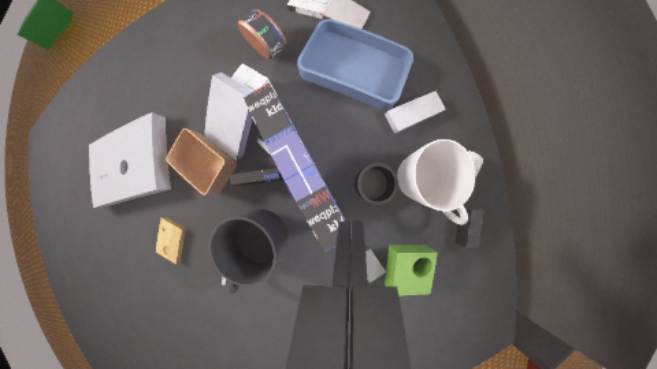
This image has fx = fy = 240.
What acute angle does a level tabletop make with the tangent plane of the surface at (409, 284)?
About 0 deg.
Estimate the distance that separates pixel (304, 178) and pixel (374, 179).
About 15.8 centimeters.
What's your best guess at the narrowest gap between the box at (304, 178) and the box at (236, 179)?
About 1.3 centimeters.
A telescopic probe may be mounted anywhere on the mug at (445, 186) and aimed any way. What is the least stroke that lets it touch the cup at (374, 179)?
About 0.8 centimeters.
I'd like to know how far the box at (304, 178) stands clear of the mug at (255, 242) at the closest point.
About 5.4 centimeters.
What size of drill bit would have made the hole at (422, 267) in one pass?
About 3.1 centimeters.
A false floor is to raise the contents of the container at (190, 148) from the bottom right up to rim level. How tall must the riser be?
About 4.6 centimeters.
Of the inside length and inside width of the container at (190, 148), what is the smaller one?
About 5.7 centimeters.
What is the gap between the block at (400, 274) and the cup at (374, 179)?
About 7.2 centimeters.
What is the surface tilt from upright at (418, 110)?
About 90 deg.
